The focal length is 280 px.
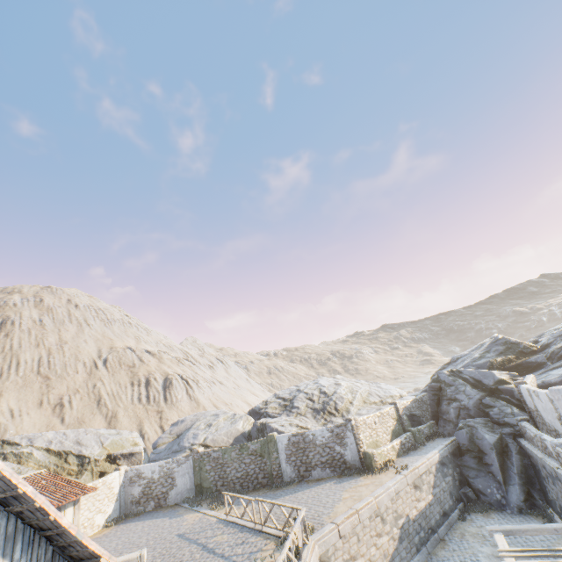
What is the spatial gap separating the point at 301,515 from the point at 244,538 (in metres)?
4.12

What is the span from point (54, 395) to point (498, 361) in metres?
59.9

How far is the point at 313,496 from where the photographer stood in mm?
16094

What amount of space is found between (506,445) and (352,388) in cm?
1557

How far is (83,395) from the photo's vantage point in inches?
1810

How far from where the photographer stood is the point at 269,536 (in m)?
12.6

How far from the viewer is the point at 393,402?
23516 mm

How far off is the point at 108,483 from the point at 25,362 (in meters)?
43.5

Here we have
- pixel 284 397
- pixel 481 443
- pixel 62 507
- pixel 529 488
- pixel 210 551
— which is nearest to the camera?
pixel 210 551

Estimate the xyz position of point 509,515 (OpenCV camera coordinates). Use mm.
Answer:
(13050, 13401, 16031)

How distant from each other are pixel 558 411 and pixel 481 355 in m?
15.1

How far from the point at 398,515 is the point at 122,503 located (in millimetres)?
19363

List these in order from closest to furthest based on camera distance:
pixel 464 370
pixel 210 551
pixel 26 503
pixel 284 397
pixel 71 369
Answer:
pixel 26 503 < pixel 210 551 < pixel 464 370 < pixel 284 397 < pixel 71 369

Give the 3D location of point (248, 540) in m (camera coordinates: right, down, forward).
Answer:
(-1.44, 11.69, 12.66)

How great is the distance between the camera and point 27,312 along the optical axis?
209 ft

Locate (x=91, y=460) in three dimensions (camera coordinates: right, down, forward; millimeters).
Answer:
(-14900, 14139, 22125)

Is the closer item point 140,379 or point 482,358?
point 482,358

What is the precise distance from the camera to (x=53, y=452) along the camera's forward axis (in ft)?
73.4

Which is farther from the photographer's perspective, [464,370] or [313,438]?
[464,370]

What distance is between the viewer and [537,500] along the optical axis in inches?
628

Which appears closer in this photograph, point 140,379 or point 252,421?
point 252,421

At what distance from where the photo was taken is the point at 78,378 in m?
49.7

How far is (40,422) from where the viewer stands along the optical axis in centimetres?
3881
